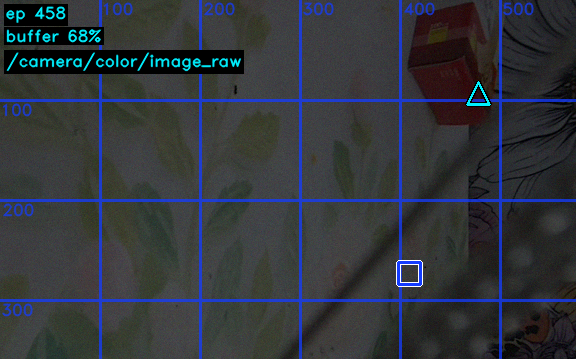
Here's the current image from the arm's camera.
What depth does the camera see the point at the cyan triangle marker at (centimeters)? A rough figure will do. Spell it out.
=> fifty centimetres
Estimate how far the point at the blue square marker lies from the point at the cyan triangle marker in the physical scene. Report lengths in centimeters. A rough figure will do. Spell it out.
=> seventeen centimetres
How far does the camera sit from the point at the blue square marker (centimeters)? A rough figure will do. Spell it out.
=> fifty centimetres
